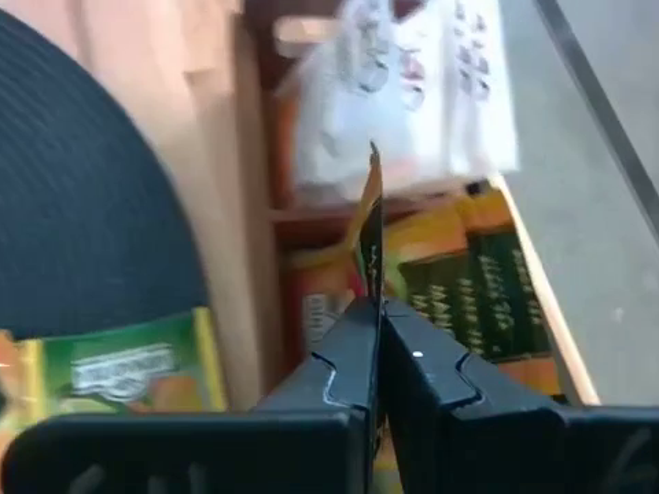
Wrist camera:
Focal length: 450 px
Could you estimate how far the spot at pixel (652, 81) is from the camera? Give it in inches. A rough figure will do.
~56 in
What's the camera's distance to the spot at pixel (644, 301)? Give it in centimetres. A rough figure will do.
~119 cm
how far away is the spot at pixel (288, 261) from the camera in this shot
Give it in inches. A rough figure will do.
~7 in
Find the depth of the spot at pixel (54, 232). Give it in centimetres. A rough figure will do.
~18 cm
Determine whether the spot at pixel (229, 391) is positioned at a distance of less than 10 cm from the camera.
No
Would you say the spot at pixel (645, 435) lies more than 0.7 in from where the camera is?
Yes
